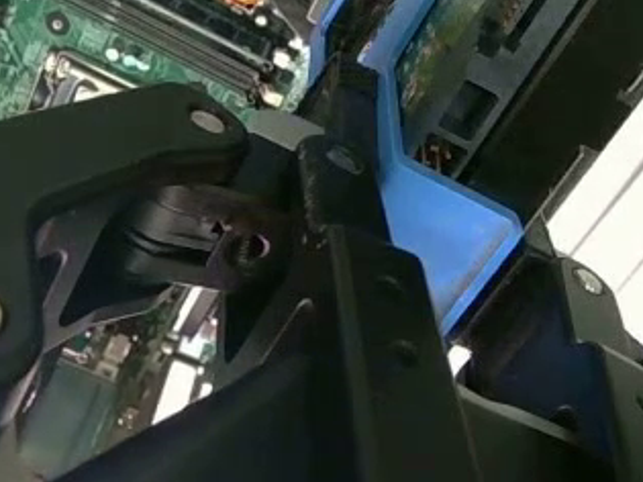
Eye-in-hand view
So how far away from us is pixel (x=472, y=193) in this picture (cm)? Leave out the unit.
13.0

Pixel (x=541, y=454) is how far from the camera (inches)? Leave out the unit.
3.6

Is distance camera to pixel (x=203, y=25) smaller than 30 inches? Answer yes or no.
Yes.

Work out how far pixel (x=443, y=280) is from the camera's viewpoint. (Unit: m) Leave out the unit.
0.135

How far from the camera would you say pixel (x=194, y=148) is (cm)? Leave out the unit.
10.8

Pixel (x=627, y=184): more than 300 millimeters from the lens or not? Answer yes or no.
Yes.

